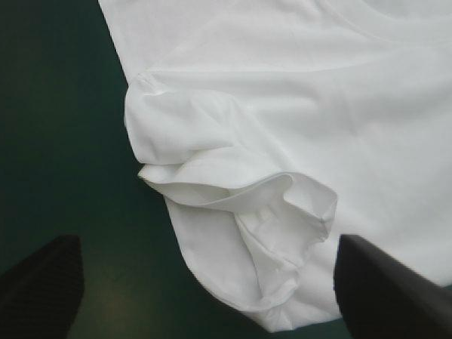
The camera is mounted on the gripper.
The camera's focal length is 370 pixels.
Quick check: fingertips to the bunched sleeve at (x=248, y=196), along the approach axis, how far (centimeters)? Use a full sentence.
=> Only counting the approach direction, the bunched sleeve at (x=248, y=196) is forward of the fingertip plane by 14.1 centimetres.
Looking at the image, is the bunched sleeve at (x=248, y=196) situated on the gripper's left or right? Use a full sentence.
=> With respect to the fingers, the bunched sleeve at (x=248, y=196) is located on the right.
